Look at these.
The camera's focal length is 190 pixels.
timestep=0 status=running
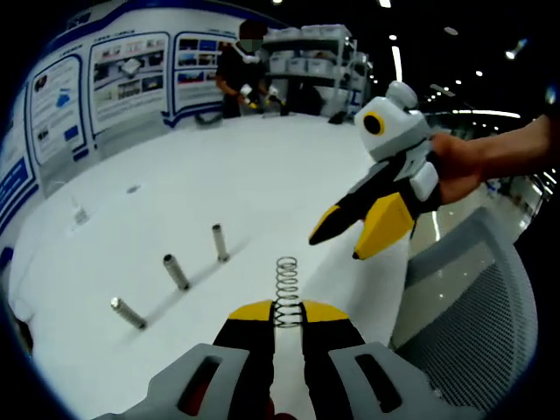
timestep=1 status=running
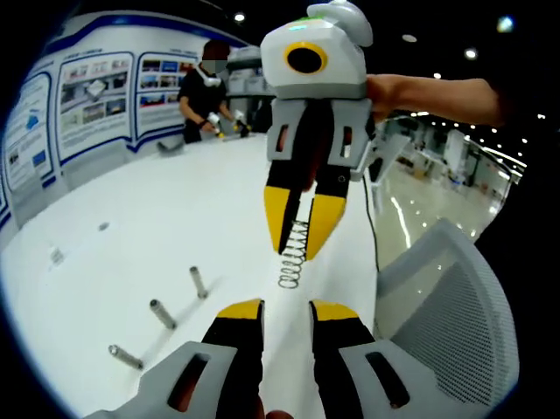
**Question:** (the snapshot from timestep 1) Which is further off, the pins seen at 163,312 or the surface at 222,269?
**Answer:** the surface at 222,269

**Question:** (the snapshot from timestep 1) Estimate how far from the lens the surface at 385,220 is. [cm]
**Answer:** around 216.9 centimetres

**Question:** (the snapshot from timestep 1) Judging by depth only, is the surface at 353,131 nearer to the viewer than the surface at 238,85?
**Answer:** yep

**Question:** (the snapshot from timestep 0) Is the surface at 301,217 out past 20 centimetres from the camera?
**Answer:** yep

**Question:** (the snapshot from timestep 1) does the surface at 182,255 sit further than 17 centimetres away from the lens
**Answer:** yep

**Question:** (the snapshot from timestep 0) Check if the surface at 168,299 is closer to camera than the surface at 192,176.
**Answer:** yep

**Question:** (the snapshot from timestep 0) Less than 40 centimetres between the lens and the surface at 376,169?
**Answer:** yep

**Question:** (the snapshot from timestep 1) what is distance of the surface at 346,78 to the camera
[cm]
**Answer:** around 9.6 centimetres

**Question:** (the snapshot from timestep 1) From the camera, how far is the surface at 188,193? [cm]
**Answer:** around 48.8 centimetres

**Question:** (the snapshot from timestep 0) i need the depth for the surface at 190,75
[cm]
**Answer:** around 154.8 centimetres

